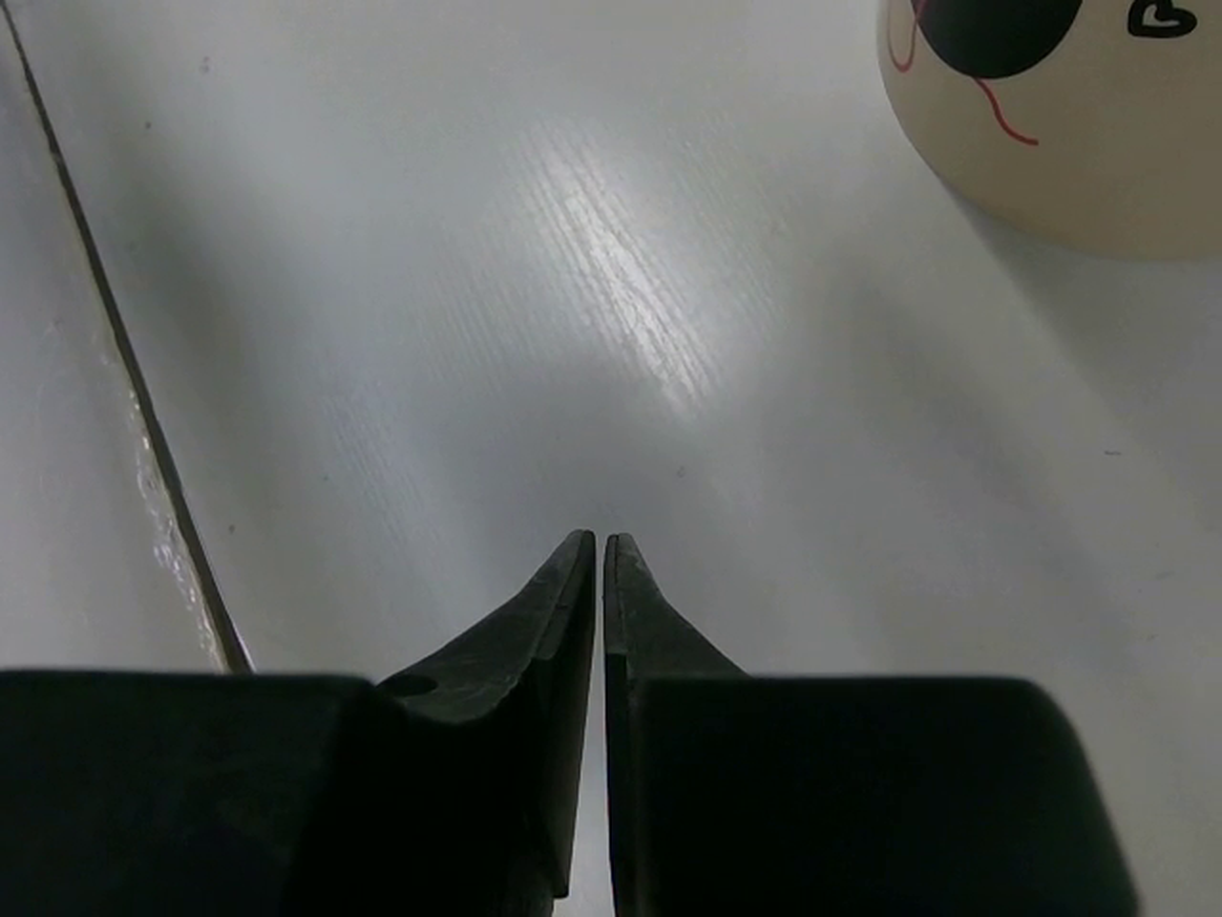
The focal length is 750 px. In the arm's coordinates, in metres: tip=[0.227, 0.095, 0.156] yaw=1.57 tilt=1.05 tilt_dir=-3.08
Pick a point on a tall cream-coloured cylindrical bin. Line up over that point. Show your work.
Tall cream-coloured cylindrical bin: pixel (1072, 113)
Going straight down, the gripper lands at: (655, 567)
Error right in the picture ≈ 0.127 m
Error up in the picture ≈ 0.126 m
Picture right, in the arm's axes = (cos(yaw), sin(yaw)) = (cos(1.57), sin(1.57)) = (0.001, 1.000)
Picture up, in the arm's axes = (-sin(yaw), cos(yaw)) = (-1.000, 0.001)
Move = error right · picture right + error up · picture up = 0.127 · (0.001, 1.000) + 0.126 · (-1.000, 0.001) = (-0.126, 0.127) m
Goal = tip + move = (0.227, 0.095) + (-0.126, 0.127) = (0.101, 0.222) m
Length of the move = √((-0.126)² + 0.127²) = 0.179 m
Lined up before moving (within 0.02 m)? 0.179 ≥ 0.02, so no
